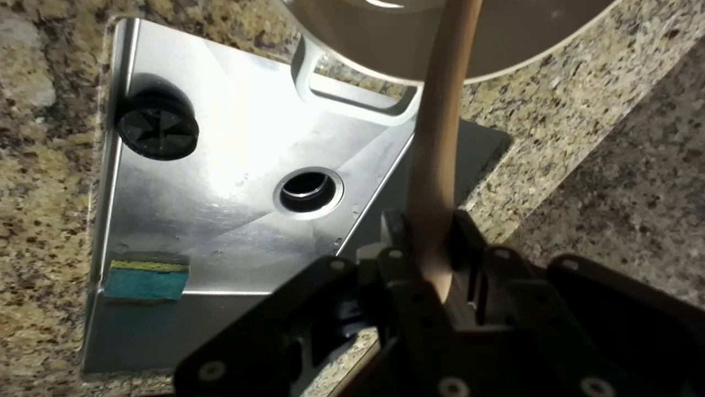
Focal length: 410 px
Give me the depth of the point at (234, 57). 46.0 centimetres
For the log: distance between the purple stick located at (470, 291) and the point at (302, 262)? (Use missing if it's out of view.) missing
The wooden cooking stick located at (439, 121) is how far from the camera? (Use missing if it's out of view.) 16.9 centimetres
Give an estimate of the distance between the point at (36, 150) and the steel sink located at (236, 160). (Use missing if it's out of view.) 26.7 centimetres
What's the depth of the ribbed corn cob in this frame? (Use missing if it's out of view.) missing
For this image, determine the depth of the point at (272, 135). 54.9 centimetres
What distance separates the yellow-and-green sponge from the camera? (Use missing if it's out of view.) 64.7 centimetres
